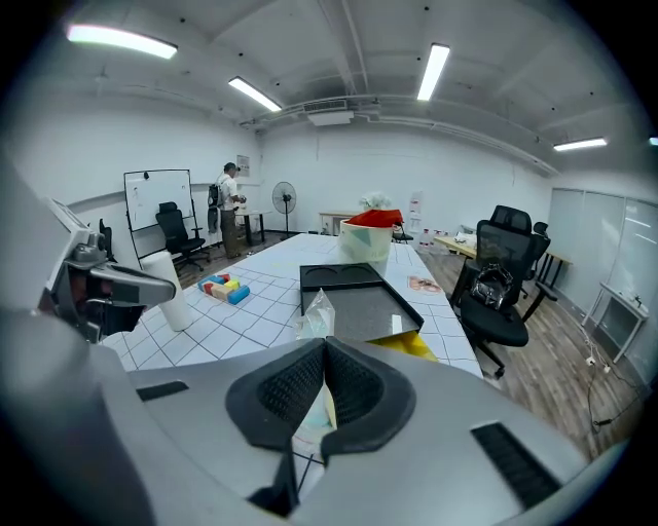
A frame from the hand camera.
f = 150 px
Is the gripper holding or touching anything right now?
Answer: Yes, it seems to have a crinkly, clear plastic-like item between its dark jaws.
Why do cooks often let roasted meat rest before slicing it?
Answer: Resting helps the meat hold on to its juices, so less runs out when it is cut.
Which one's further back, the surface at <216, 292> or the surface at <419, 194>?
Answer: surface at <419, 194>
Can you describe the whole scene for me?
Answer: This is a wide fisheye view of a bright, white-walled room with long ceiling lights and a wood-look floor. In front of the gripper is a table with a white grid-patterned top, holding a dark tray-like box, a pale bucket with something red on it, and some colorful items. Around the room are black office chairs, a whiteboard, a standing fan, and a person standing near the back wall.
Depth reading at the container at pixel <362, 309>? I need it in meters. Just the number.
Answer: 0.29
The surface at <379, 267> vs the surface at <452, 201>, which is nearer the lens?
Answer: surface at <379, 267>
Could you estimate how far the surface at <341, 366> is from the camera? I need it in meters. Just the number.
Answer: 0.08
